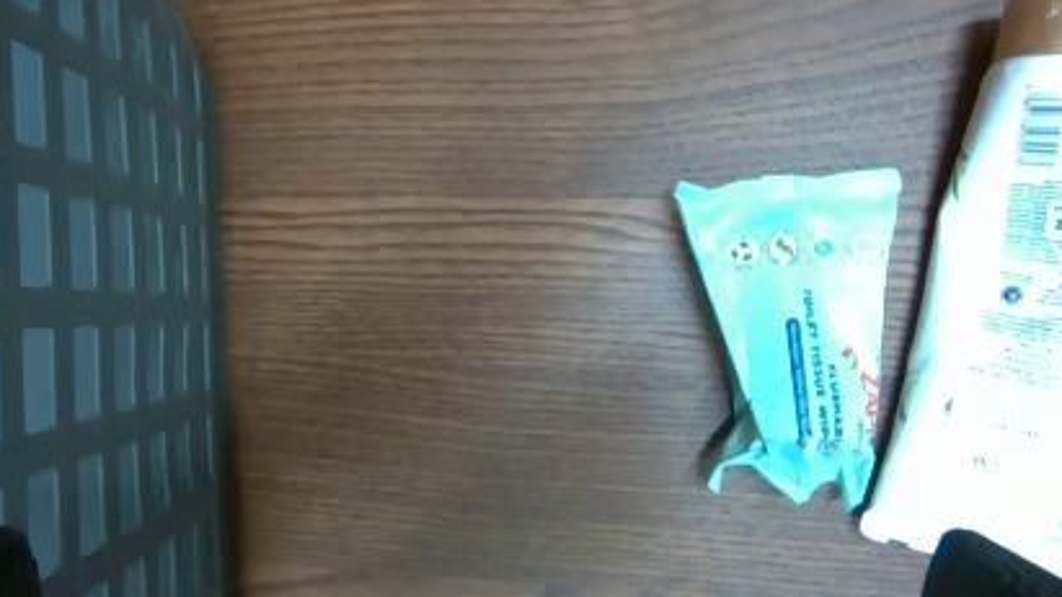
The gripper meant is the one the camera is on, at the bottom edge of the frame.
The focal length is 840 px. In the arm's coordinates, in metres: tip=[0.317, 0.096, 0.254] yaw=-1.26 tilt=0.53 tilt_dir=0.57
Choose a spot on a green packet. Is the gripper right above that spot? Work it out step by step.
Green packet: at (786, 233)
Spot straight below the gripper: (555, 397)
Gap right in the picture ≈ 0.087 m
Gap up in the picture ≈ 0.065 m
Picture right, in the arm's axes = (cos(yaw), sin(yaw)) = (cos(-1.26), sin(-1.26)) = (0.306, -0.952)
Picture up, in the arm's axes = (-sin(yaw), cos(yaw)) = (0.952, 0.306)
Move = gap right × picture right + gap up × picture up = 0.087 × (0.306, -0.952) + 0.065 × (0.952, 0.306) = (0.089, -0.063) m
Goal = tip + move = (0.317, 0.096) + (0.089, -0.063) = (0.406, 0.033) m
Length of the move = √(0.089² + (-0.063)²) = 0.109 m
Lined up (within 0.02 m)? 0.109 ≥ 0.02, so no
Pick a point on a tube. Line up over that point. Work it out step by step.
Tube: at (988, 471)
Spot straight below the gripper: (555, 397)
Gap right in the picture ≈ 0.160 m
Gap up in the picture ≈ -0.023 m
Picture right, in the arm's axes = (cos(yaw), sin(yaw)) = (cos(-1.26), sin(-1.26)) = (0.306, -0.952)
Picture up, in the arm's axes = (-sin(yaw), cos(yaw)) = (0.952, 0.306)
Move = gap right × picture right + gap up × picture up = 0.160 × (0.306, -0.952) + (-0.023) × (0.952, 0.306) = (0.027, -0.159) m
Goal = tip + move = (0.317, 0.096) + (0.027, -0.159) = (0.344, -0.063) m
Length of the move = √(0.027² + (-0.159)²) = 0.161 m
Lined up already (within 0.02 m)? 0.161 ≥ 0.02, so no
